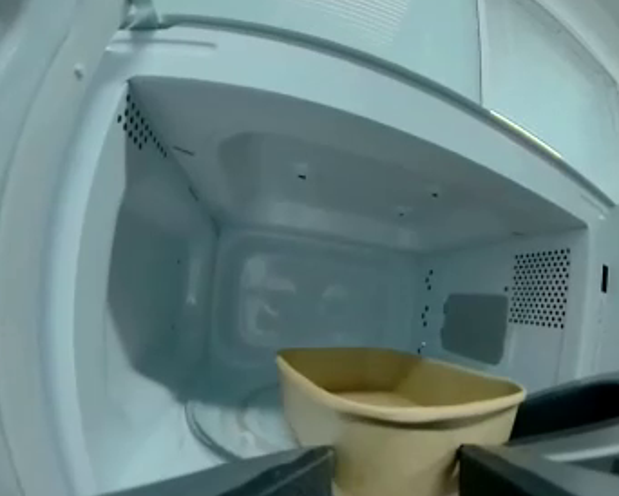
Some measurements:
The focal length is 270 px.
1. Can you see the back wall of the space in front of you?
Yes, the back wall is visible.
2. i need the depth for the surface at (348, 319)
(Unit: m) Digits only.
0.367
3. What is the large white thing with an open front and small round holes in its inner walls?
It is a microwave oven.
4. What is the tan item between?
Your gripper's dark fingers.
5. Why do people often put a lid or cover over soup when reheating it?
A cover keeps the soup from splattering and helps it heat evenly.
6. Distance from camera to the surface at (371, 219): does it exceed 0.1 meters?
yes
